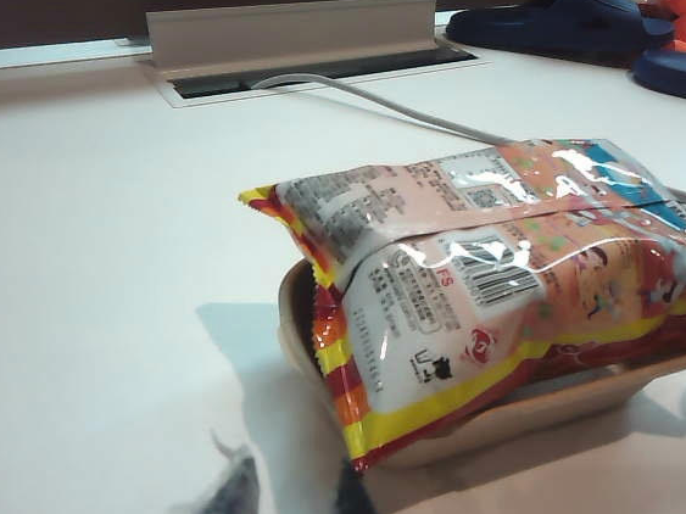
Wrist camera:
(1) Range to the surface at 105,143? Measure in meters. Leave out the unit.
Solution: 0.443
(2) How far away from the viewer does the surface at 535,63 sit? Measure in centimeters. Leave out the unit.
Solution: 68.7
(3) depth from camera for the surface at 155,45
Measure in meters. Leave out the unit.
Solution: 0.568
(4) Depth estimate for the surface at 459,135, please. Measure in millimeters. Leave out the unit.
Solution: 502
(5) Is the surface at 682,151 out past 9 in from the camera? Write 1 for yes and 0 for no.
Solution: 1
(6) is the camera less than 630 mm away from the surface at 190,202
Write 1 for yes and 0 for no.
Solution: 1
